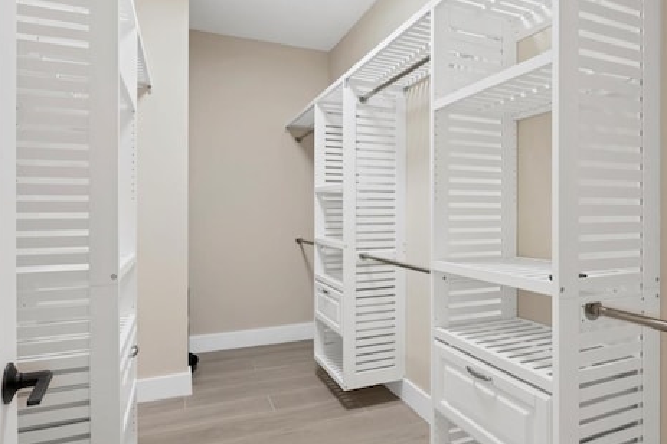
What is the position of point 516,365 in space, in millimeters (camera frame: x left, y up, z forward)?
(-536, -418, 1282)

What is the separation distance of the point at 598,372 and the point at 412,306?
1483 mm

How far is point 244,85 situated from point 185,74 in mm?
957

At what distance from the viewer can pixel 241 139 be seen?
3.89m

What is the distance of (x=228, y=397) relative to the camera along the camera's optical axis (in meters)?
2.86

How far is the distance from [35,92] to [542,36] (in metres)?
1.66

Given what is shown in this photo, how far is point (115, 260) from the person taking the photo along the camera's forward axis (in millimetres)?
1326

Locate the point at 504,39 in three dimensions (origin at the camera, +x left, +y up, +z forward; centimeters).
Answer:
(-70, 74, 176)

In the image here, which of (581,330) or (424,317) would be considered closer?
(581,330)

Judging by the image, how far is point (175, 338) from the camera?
297cm

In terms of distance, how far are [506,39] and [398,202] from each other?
115cm

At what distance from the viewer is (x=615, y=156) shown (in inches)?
46.4

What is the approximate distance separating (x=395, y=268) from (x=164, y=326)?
4.92ft

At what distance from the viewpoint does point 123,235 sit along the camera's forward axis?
1.70 metres

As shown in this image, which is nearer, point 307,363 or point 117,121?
point 117,121

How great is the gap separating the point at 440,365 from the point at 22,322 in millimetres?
1300

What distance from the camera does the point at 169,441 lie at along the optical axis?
2354 mm

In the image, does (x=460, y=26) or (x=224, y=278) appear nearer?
(x=460, y=26)

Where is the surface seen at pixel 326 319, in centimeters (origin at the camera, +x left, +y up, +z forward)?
(4, -63, 294)

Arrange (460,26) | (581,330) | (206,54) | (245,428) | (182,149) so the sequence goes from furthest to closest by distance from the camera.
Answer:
(206,54) > (182,149) > (245,428) > (460,26) > (581,330)

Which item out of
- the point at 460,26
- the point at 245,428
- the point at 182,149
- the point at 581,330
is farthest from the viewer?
the point at 182,149

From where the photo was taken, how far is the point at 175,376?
116 inches

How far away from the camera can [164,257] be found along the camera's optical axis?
9.73ft
